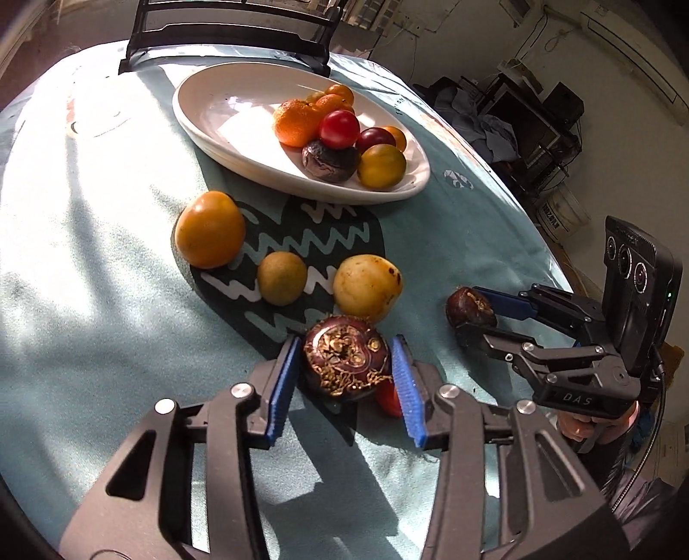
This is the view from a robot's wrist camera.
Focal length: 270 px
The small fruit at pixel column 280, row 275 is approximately 0.025m in width.
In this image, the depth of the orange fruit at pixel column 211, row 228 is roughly 0.114m.
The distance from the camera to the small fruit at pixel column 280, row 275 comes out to 0.126m.
